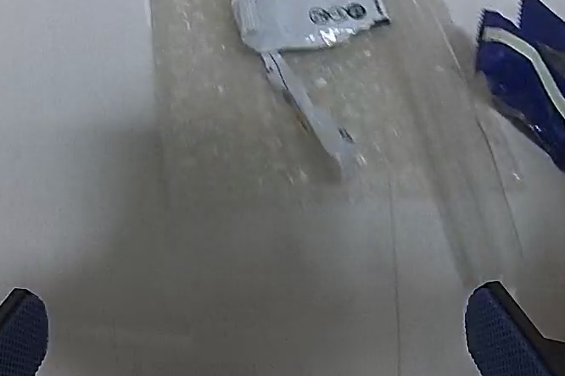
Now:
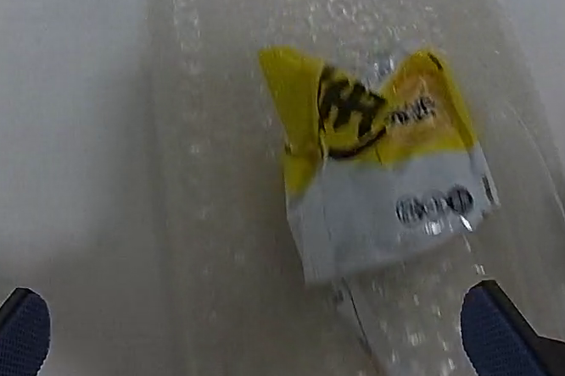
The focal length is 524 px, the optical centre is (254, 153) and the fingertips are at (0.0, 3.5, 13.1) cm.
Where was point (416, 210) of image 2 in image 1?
[324, 15]
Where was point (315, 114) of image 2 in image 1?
out of view
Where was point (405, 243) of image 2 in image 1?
[316, 38]
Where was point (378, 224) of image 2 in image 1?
[297, 23]
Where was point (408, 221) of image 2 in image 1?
[318, 21]
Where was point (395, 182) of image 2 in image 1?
[309, 0]
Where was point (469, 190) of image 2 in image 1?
[363, 6]
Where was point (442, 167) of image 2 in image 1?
out of view
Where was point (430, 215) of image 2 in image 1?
[334, 19]
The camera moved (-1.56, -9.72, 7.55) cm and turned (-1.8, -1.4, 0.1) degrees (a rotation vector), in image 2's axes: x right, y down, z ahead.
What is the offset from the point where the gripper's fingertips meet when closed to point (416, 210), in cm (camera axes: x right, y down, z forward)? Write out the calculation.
Match in image 1: (324, 15)
Lens distortion: small
Without the rotation = (324, 15) rotated by (1.8, 1.4, -0.1) degrees = (338, -3)
Disparity in y = -3 - 210 = -213 px
Pixels from centre = -3 - 153 = -156 px
Depth = (focal length * move down - pixels from centre * move ahead) / disparity = (524 * (-9.72) - (-156) * 7.55) / (-213) = (-5093.28 - (-1177.8)) / (-213) = -3915.48 / (-213) = 18.4 cm
Right of the camera ≈ 5.9 cm
Down from the camera ≈ 2.1 cm
Offset = (right, down, depth) - fingertips = (5.9, 2.1, 18.4) - (0.0, 3.5, 13.1) = (5.9, -1.4, 5.3) cm
Would closing now pinch that exact spot? no
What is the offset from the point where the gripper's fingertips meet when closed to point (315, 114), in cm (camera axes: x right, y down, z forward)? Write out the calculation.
Match in image 1: out of view, so can't triangulate
Depth by eye ≈ 16.4 cm
Right of the camera = (x - centre x) * depth / focal length = (315 - 254) * 16.4 / 524 = 1.9 cm
Down from the camera = (y - centre y) * depth / focal length = (114 - 153) * 16.4 / 524 = -1.2 cm
Offset = (right, down, depth) - fingertips = (1.9, -1.2, 16.4) - (0.0, 3.5, 13.1) = (1.9, -4.7, 3.3) cm
Would closing now pinch that exact spot? no
